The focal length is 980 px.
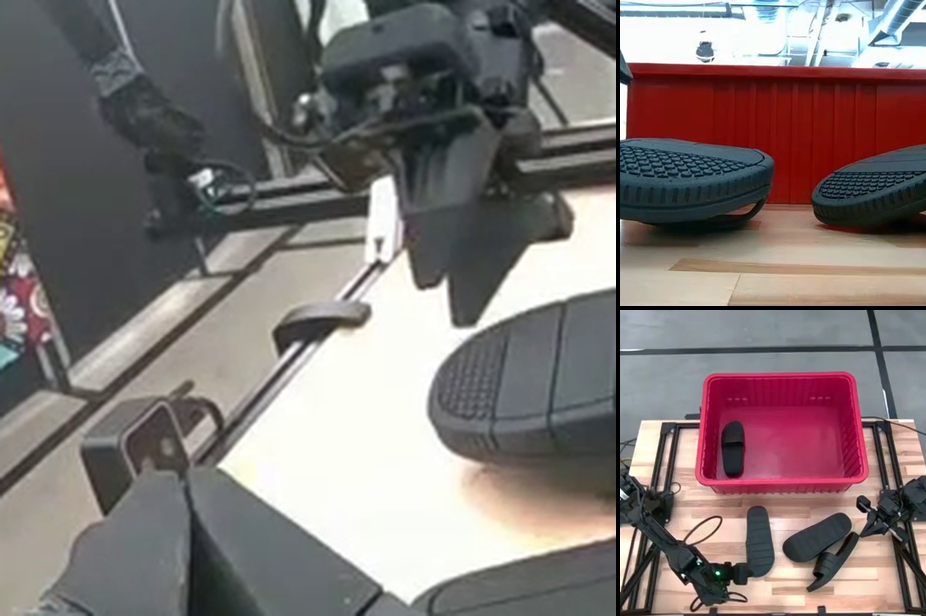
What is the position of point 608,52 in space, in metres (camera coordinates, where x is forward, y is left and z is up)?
(0.736, -0.198, 0.174)

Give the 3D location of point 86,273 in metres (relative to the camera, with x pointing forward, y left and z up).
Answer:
(2.862, 0.662, 0.104)

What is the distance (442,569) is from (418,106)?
20.6cm

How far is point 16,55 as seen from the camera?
2575 mm

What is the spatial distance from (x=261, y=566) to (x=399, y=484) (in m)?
0.388

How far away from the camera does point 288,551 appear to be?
0.276 ft

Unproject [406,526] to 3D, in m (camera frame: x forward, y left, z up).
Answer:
(0.431, -0.039, -0.093)

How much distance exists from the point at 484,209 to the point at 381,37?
111 millimetres

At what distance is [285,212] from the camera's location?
89.0 cm

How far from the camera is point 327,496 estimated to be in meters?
0.463

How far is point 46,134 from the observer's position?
2683mm

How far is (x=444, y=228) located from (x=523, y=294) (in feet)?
0.578

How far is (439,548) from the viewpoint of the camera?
0.411 meters

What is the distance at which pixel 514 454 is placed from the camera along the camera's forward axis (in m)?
0.407

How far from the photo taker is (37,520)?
2.142 m

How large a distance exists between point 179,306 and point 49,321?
573 millimetres

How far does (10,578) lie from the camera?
6.387ft
